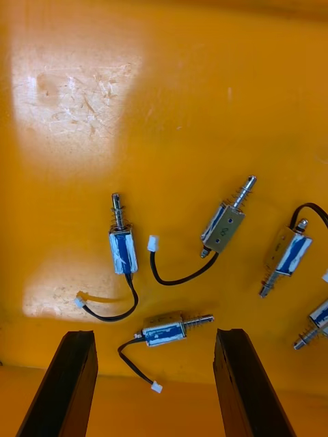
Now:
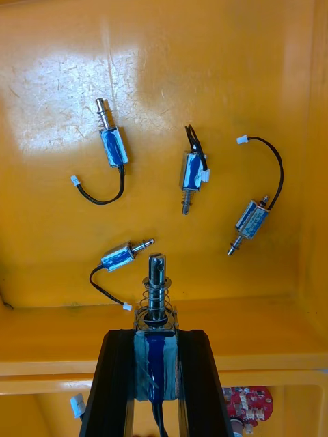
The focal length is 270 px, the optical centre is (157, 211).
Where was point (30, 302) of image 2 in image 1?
[28, 361]
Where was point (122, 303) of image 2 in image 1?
[151, 382]
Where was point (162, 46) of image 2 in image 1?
[295, 99]
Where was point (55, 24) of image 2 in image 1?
[171, 37]
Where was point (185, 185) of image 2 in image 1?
[278, 267]
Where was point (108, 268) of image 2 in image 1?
[148, 342]
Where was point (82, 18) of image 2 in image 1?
[208, 39]
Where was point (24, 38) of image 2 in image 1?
[125, 42]
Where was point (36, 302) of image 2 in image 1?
[36, 362]
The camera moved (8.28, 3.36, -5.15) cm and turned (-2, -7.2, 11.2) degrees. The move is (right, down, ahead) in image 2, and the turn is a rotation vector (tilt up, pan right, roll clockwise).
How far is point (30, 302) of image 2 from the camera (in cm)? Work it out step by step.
Match in image 1: (28, 361)
Lens distortion: small
With the camera's turn undone = (28, 361) rotated by (2, 7.2, -11.2) degrees = (97, 360)
Parallax in x = 97 - 30 = 67 px
Pixels from centre = 97 - 157 = -60 px
Depth = (focal length × move right - pixels from centre × move ahead) / parallax = (270 × 8.28 - (-60) × (-5.15)) / 67 = (2235.6 - 309) / 67 = 1926.6 / 67 = 28.8 cm
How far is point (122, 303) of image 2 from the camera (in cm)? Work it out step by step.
Match in image 1: (151, 382)
Lens distortion: small
With the camera's turn undone = (151, 382) rotated by (2, 7.2, -11.2) degrees = (217, 366)
Parallax in x = 217 - 122 = 95 px
Pixels from centre = 217 - 157 = 60 px
Depth = (focal length × move right - pixels from centre × move ahead) / parallax = (270 × 8.28 - 60 × (-5.15)) / 95 = (2235.6 - (-309)) / 95 = 2544.6 / 95 = 26.8 cm
